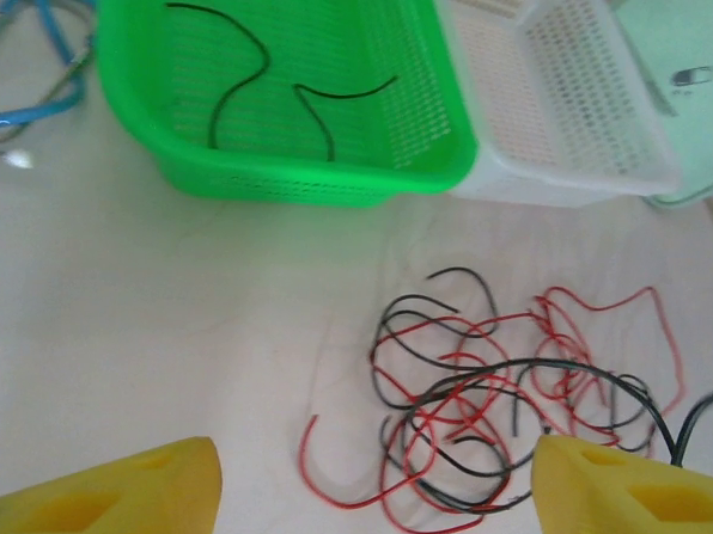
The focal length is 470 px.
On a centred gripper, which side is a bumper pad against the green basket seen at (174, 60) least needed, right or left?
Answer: Right.
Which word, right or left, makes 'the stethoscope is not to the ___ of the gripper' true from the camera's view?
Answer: Right.
